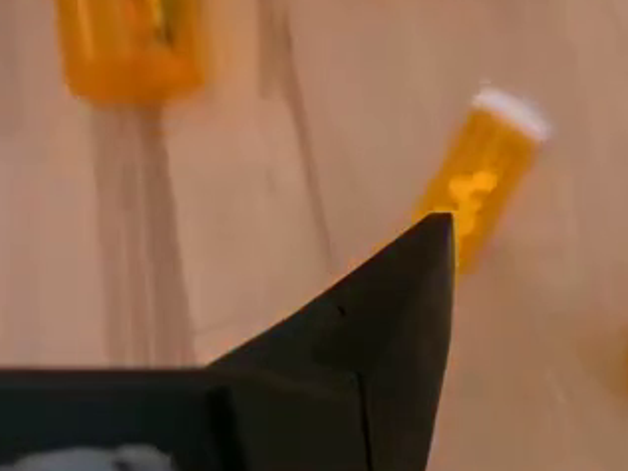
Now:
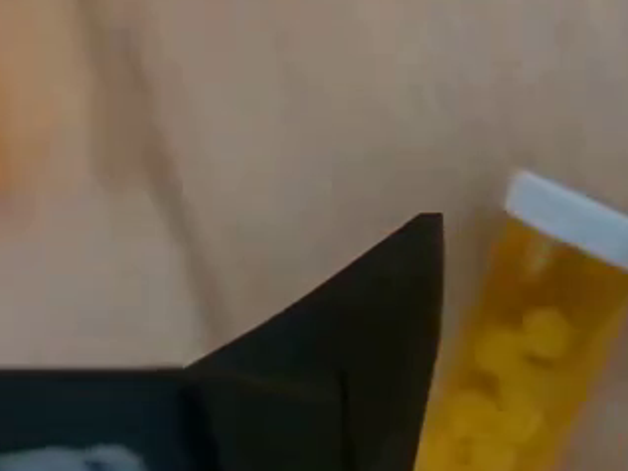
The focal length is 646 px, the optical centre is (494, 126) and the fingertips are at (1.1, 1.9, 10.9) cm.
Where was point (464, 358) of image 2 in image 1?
[441, 187]
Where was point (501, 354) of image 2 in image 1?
[459, 192]
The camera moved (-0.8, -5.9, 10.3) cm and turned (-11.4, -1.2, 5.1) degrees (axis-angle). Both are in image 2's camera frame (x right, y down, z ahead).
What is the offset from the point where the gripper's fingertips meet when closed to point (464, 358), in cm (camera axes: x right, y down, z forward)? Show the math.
Match in image 1: (441, 187)
Lens distortion: small
Without the rotation = (441, 187) rotated by (11.4, 1.2, -5.1) degrees = (454, 62)
Parallax in y = 62 - 358 = -296 px
Pixels from centre = 62 - 126 = -64 px
Depth = (focal length * move down - pixels from centre * move ahead) / parallax = (646 * (-5.9) - (-64) * 10.3) / (-296) = (-3811.4 - (-659.2)) / (-296) = -3152.2 / (-296) = 10.6 cm
Right of the camera = (x - centre x) * depth / focal length = (464 - 494) * 10.6 / 646 = -0.5 cm
Down from the camera = (y - centre y) * depth / focal length = (358 - 126) * 10.6 / 646 = 3.8 cm
From the fingertips = (right, down, depth) - fingertips = (-0.5, 3.8, 10.6) - (1.1, 1.9, 10.9) = (-1.6, 1.9, -0.3) cm
Is that point where the fingertips would close? maybe
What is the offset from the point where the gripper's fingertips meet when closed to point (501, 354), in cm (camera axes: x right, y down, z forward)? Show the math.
Match in image 1: (459, 192)
Lens distortion: small
Without the rotation = (459, 192) rotated by (11.4, 1.2, -5.1) degrees = (473, 65)
Parallax in y = 65 - 354 = -289 px
Pixels from centre = 65 - 126 = -61 px
Depth = (focal length * move down - pixels from centre * move ahead) / parallax = (646 * (-5.9) - (-61) * 10.3) / (-289) = (-3811.4 - (-628.3)) / (-289) = -3183.1 / (-289) = 11.0 cm
Right of the camera = (x - centre x) * depth / focal length = (501 - 494) * 11.0 / 646 = 0.1 cm
Down from the camera = (y - centre y) * depth / focal length = (354 - 126) * 11.0 / 646 = 3.9 cm
From the fingertips = (right, down, depth) - fingertips = (0.1, 3.9, 11.0) - (1.1, 1.9, 10.9) = (-1.0, 2.0, 0.1) cm
Is that point where the fingertips would close? no
